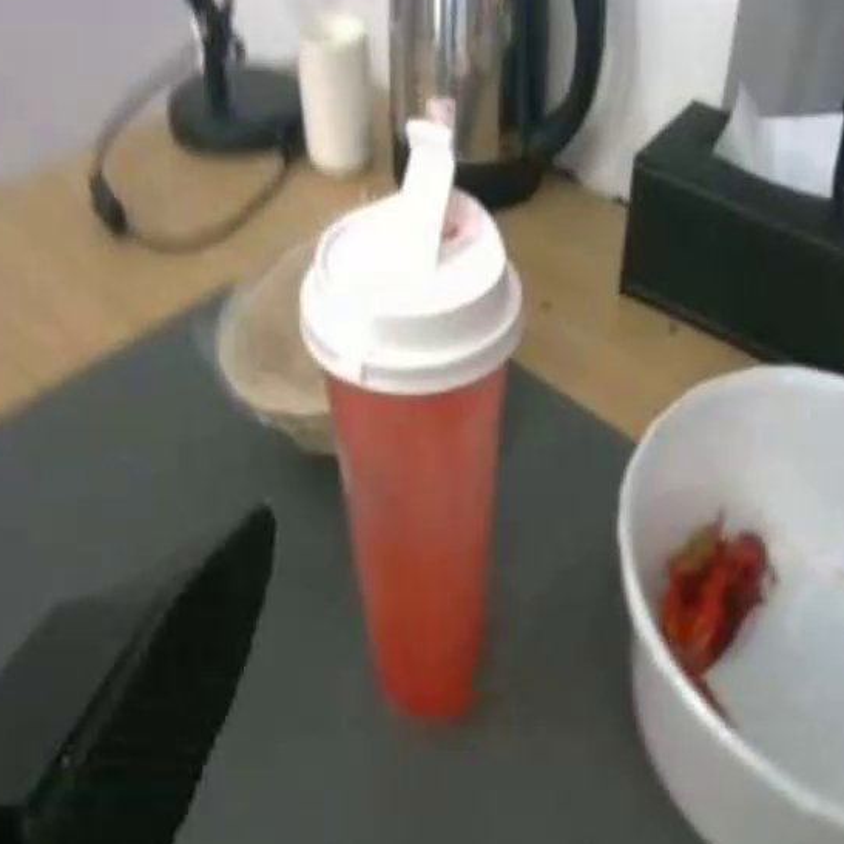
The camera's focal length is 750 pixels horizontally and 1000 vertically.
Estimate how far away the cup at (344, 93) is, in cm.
71.8
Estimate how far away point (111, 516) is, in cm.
47.5
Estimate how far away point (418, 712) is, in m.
0.404
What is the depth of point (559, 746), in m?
0.403
